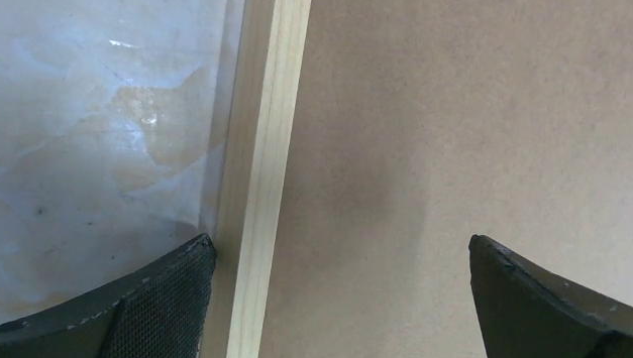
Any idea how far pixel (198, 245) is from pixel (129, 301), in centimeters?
4.4 centimeters
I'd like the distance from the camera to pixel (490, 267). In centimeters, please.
12.4 centimeters
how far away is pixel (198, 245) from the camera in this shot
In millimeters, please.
134 millimeters
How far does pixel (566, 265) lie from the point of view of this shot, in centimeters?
24.3 centimeters
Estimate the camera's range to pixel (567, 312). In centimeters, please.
8.1 centimeters
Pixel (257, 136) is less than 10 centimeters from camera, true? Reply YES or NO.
NO
